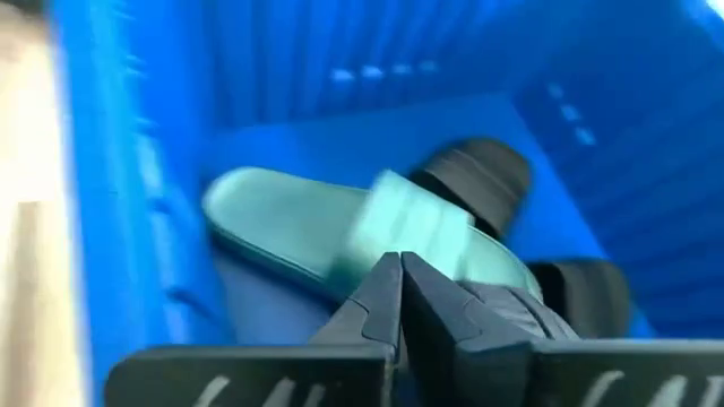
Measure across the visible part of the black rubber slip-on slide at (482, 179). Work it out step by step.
Physical size: about 8.9 cm
Edges: (442, 150), (518, 206)
Size in pixels = sqrt((518 - 442)^2 + (206 - 150)^2) = 94 px
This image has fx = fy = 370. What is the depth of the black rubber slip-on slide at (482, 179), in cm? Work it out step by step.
Distance from the camera = focal length * physical size / size in pixels = 370 * 8.9 / 94 = 35.0 cm
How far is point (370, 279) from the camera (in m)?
0.085
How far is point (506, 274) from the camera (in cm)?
25.6
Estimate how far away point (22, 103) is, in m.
0.306
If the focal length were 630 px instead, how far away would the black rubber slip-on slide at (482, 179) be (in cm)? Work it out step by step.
Distance from the camera = focal length * physical size / size in pixels = 630 * 8.9 / 94 = 59.6 cm
